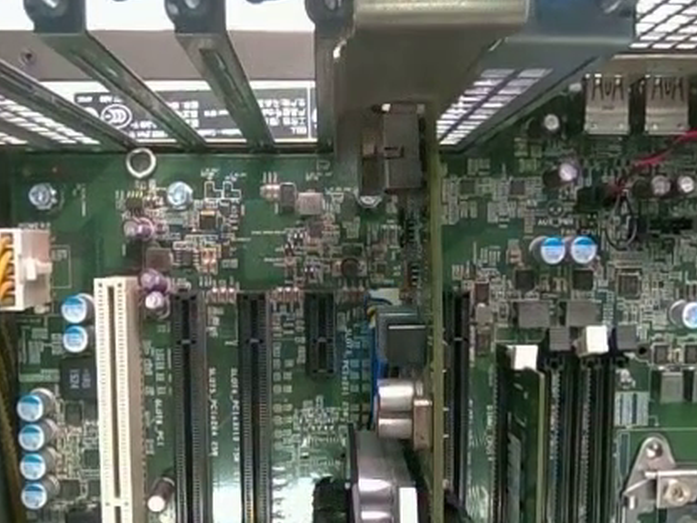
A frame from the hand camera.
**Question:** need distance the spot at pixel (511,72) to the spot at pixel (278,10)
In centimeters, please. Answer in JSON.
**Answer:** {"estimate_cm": 4.2}

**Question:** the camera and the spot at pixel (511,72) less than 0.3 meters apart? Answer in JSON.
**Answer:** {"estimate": true}

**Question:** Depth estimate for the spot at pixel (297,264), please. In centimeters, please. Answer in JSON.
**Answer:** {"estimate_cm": 20.6}

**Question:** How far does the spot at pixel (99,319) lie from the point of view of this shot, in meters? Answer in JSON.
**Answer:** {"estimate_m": 0.192}

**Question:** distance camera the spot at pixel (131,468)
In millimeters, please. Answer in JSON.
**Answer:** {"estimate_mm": 193}

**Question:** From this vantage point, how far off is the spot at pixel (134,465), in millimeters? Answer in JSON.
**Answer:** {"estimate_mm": 196}

